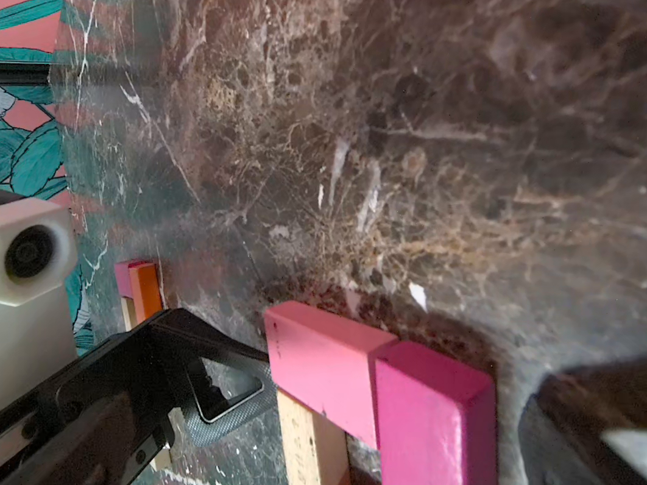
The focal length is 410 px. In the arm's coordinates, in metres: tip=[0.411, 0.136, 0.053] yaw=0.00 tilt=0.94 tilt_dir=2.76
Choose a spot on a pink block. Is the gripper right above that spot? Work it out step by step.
Pink block: pixel (438, 421)
Where the gripper would land: (397, 376)
Error right in the picture: about 0.013 m
Error up in the picture: about -0.004 m
Picture right, in the arm's axes = (cos(yaw), sin(yaw)) = (cos(0.00), sin(0.00)) = (1.000, 0.000)
Picture up, in the arm's axes = (-sin(yaw), cos(yaw)) = (0.000, 1.000)
Move = error right * picture right + error up * picture up = 0.013 * (1.000, 0.000) + (-0.004) * (0.000, 1.000) = (0.013, -0.004) m
Goal = tip + move = (0.411, 0.136) + (0.013, -0.004) = (0.424, 0.132) m
Length of the move = sqrt(0.013^2 + (-0.004)^2) = 0.014 m
Lined up (within 0.02 m)? 0.014 < 0.02, so yes
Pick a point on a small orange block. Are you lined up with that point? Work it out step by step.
Small orange block: pixel (138, 284)
Where the gripper would land: (397, 376)
Error right in the picture: about -0.272 m
Error up in the picture: about -0.062 m (as if seen from straight overhead; perspective puts the point's pixel above the landing spot)
Picture right, in the arm's axes = (cos(yaw), sin(yaw)) = (cos(0.00), sin(0.00)) = (1.000, 0.000)
Picture up, in the arm's axes = (-sin(yaw), cos(yaw)) = (0.000, 1.000)
Move = error right * picture right + error up * picture up = -0.272 * (1.000, 0.000) + (-0.062) * (0.000, 1.000) = (-0.272, -0.062) m
Goal = tip + move = (0.411, 0.136) + (-0.272, -0.062) = (0.139, 0.074) m
Length of the move = sqrt((-0.272)^2 + (-0.062)^2) = 0.279 m
Lined up (within 0.02 m)? 0.279 >= 0.02, so no
